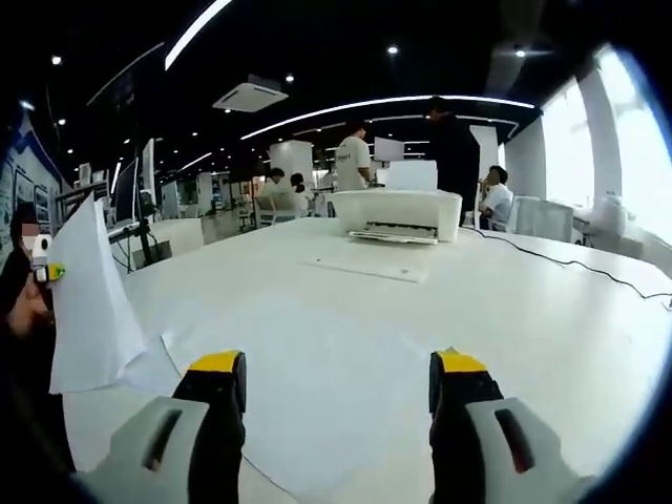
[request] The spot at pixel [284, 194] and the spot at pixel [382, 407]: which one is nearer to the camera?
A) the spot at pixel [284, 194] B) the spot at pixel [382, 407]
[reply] B)
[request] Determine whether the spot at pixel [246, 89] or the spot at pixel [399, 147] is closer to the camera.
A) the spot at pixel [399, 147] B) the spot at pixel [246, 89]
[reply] B)
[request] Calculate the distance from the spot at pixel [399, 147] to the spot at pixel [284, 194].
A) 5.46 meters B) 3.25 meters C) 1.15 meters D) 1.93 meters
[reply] D)
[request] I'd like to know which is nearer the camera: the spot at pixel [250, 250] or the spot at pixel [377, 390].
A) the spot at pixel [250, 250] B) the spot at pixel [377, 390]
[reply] B)
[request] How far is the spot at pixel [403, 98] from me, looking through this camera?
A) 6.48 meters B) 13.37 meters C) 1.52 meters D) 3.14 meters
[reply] D)
